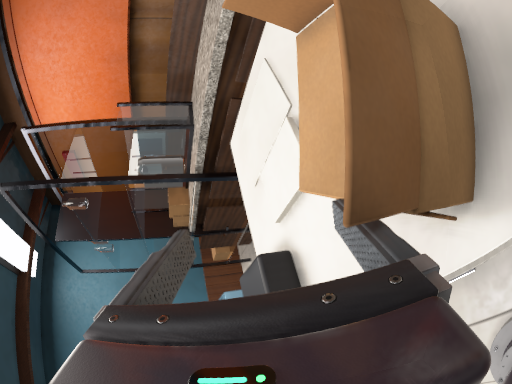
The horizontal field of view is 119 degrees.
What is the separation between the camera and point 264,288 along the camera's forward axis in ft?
1.705

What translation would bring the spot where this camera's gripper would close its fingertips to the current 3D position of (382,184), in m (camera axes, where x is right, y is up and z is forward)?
(0.058, 0.032, -0.074)

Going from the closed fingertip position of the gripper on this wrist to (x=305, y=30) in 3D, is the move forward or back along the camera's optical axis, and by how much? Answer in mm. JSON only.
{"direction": "forward", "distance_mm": 62}

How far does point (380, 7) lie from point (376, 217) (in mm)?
124

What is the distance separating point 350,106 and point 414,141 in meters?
0.067

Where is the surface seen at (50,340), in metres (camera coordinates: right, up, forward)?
(-2.891, -2.089, 2.155)

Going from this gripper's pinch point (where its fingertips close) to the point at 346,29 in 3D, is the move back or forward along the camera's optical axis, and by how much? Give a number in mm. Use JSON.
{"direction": "back", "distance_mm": 94}

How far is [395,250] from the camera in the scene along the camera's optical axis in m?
0.091

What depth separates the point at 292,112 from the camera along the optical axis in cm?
55.3

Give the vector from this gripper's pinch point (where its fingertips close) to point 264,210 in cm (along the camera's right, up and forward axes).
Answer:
(2.2, -2.7, 56.1)

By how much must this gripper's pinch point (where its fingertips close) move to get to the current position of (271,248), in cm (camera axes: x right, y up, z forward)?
(4.1, -13.6, 52.1)

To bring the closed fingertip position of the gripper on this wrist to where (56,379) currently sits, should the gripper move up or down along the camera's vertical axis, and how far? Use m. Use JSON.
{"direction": "down", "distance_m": 0.023}

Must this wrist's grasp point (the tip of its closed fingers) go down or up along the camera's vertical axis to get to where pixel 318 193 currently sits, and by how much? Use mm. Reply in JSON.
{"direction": "up", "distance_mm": 27}

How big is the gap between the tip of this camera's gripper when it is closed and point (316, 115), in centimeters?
13.9

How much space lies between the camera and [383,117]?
0.107m

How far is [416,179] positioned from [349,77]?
8.3cm

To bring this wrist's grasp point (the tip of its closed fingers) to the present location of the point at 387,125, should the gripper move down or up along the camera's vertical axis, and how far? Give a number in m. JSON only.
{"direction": "up", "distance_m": 0.062}

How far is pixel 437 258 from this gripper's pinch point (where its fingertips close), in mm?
221

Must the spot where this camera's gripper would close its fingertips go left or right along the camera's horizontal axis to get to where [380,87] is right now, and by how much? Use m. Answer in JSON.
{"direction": "right", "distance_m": 0.058}

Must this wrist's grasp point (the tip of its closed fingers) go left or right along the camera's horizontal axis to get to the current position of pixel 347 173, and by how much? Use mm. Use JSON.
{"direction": "right", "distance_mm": 34}
